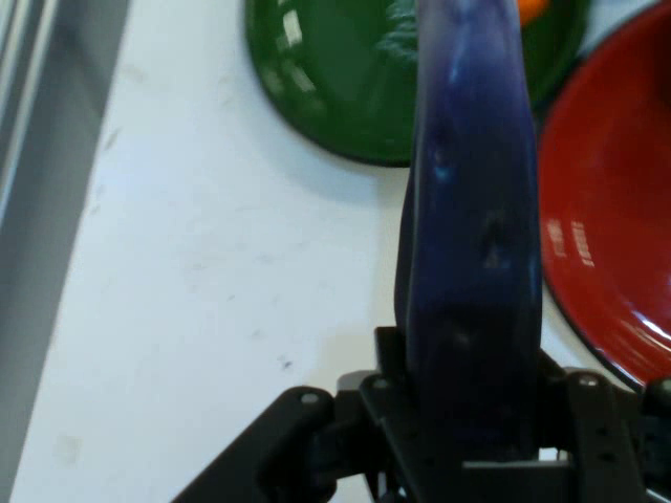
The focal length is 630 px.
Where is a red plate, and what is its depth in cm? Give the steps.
Location: (613, 232)
Endpoints: (604, 42), (604, 356)
Size in pixels = 356 − 42 = 314 px
True size ≈ 17.5 cm
Distance from the camera = focal length × true size / size in pixels = 630 × 17.5 / 314 = 35.1 cm
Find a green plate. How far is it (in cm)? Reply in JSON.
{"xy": [336, 85], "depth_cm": 43.8}
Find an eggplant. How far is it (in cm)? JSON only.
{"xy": [477, 220], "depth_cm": 13.5}
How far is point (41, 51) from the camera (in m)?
0.51
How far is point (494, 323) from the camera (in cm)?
13.9
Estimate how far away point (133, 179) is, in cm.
47.9
